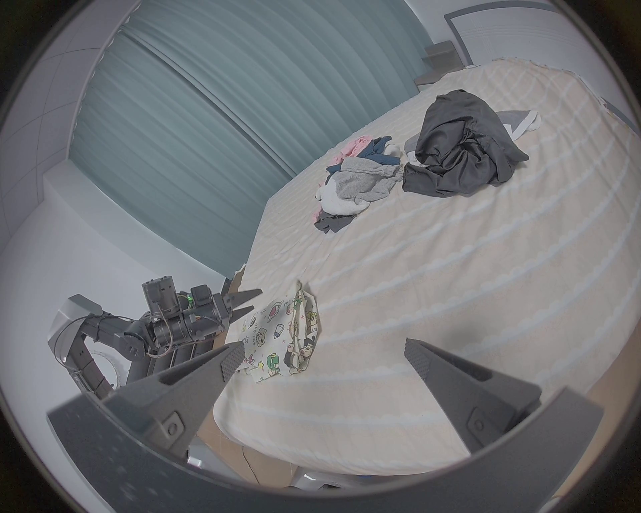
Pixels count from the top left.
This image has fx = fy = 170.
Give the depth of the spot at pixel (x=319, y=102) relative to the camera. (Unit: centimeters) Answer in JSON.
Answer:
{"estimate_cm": 104.6}
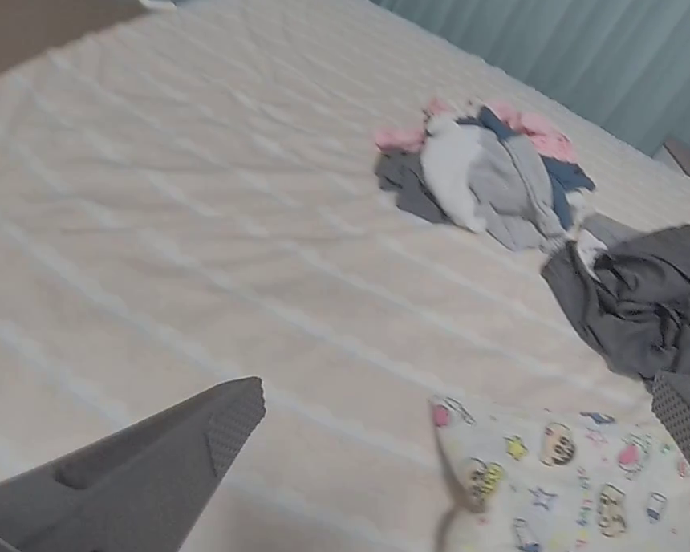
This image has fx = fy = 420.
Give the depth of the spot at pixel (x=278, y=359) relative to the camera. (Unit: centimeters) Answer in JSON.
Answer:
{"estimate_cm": 38.9}
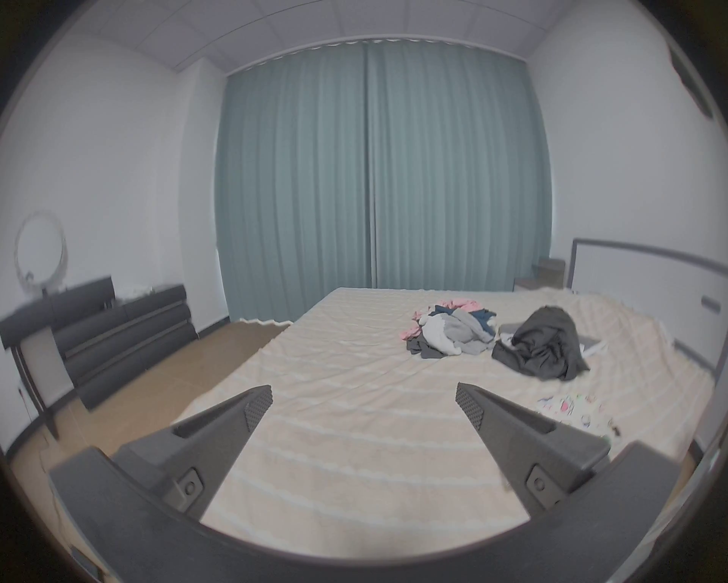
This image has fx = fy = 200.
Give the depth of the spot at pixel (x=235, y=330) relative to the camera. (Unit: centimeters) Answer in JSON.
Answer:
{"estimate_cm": 179.8}
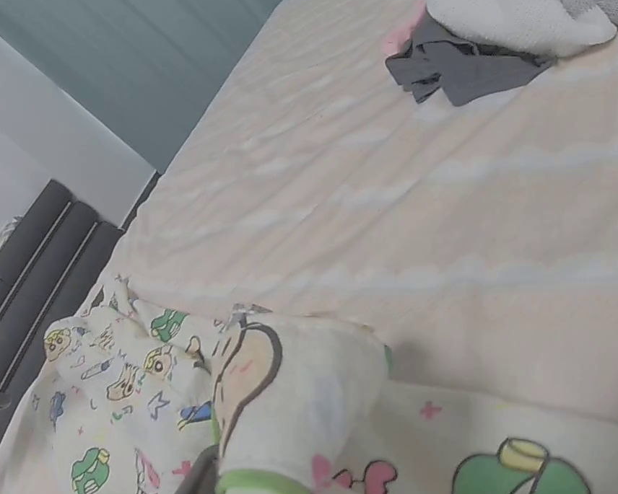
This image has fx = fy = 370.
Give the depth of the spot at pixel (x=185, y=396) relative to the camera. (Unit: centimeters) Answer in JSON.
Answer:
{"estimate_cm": 22.2}
